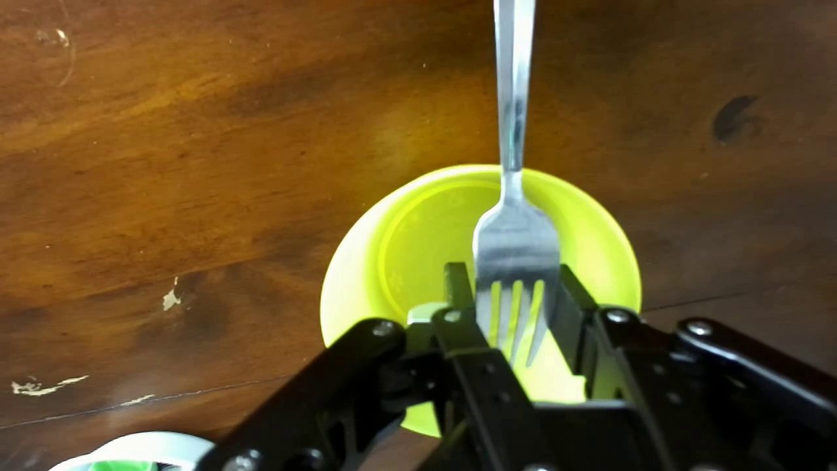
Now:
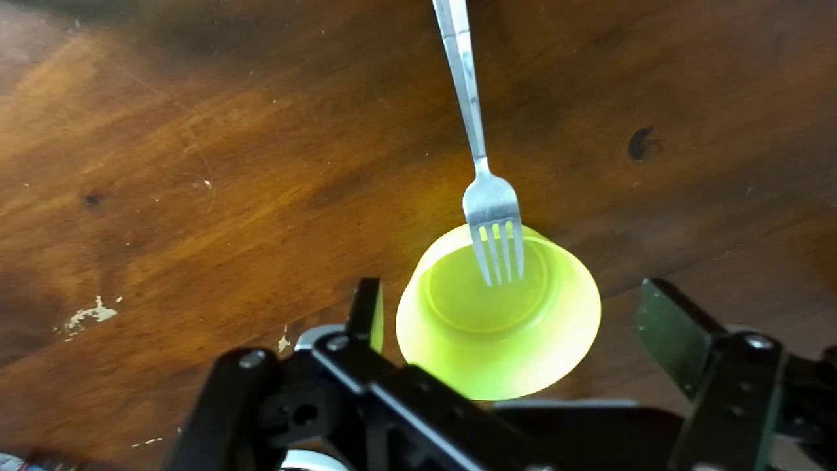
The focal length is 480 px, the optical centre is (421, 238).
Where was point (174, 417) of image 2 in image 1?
[7, 369]
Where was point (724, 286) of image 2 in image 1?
[763, 327]
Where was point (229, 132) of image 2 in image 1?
out of view
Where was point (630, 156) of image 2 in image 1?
[712, 134]
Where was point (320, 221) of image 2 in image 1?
[243, 136]
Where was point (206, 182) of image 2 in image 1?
[61, 33]
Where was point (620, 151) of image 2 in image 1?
[701, 123]
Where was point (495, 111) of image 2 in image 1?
[543, 19]
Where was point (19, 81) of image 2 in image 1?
out of view
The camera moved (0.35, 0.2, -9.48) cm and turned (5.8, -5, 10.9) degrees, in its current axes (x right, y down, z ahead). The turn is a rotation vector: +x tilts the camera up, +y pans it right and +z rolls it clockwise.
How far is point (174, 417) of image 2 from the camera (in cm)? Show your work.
Match in image 1: (7, 369)
Lens distortion: small
Corrected for the turn = (7, 369) rotated by (-5.8, 5, -10.9) degrees = (95, 483)
Shift in x = 95 − 174 = -79 px
Pixels from centre = 95 − 421 = -326 px
Depth = (focal length × move right − pixels from centre × move ahead) ÷ shift = (480 × 0.35 − (-326) × (-9.48)) ÷ (-79) = (168 − 3090.48) ÷ (-79) = -2922.48 ÷ (-79) = 37.0 cm
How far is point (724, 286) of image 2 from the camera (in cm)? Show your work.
Match in image 1: (763, 327)
Lens distortion: small
Corrected for the turn = (763, 327) rotated by (-5.8, 5, -10.9) degrees = (854, 309)
Shift in x = 854 − 724 = 130 px
Pixels from centre = 854 − 421 = 433 px
Depth = (focal length × move right − pixels from centre × move ahead) ÷ shift = (480 × 0.35 − 433 × (-9.48)) ÷ 130 = (168 − (-4104.84)) ÷ 130 = 4272.84 ÷ 130 = 32.9 cm
